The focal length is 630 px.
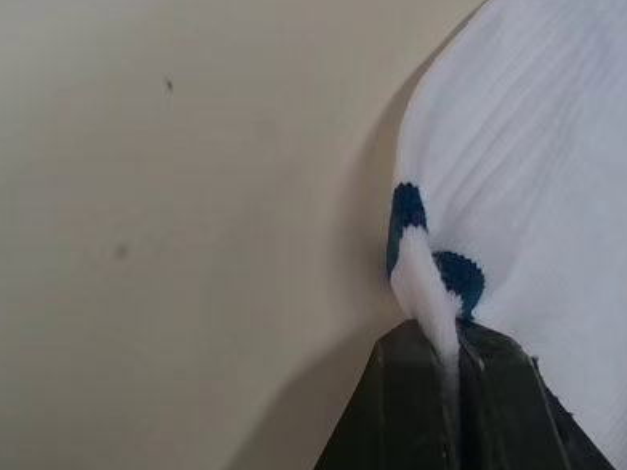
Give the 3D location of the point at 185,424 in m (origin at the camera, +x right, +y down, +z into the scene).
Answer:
(-0.017, 0.025, 0.083)

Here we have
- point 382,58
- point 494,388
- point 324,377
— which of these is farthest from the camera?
point 382,58

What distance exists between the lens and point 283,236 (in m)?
0.097

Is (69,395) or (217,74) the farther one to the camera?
(217,74)

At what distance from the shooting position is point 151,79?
10.1 cm

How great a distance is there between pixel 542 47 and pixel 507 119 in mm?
23

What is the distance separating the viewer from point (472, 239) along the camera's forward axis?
0.105m

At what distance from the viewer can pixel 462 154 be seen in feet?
0.361

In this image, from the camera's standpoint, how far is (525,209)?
0.362 ft

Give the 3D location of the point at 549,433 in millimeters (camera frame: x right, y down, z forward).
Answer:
(25, 21, 64)

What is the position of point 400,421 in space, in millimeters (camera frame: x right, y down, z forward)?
(9, 20, 66)

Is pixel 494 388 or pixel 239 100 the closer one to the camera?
pixel 494 388

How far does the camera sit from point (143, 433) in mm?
81

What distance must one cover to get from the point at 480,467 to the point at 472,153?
2.44 inches

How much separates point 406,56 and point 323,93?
0.065 ft

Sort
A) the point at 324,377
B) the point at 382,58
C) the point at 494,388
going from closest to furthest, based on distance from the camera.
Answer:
the point at 494,388 → the point at 324,377 → the point at 382,58

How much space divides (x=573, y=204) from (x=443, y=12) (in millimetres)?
46

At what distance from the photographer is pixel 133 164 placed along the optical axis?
95 millimetres

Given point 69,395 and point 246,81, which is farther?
point 246,81

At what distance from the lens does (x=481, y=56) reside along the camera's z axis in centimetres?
12.0

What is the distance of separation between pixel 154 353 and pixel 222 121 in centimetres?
3.8

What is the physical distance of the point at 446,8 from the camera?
127 mm

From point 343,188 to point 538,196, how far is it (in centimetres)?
3.7
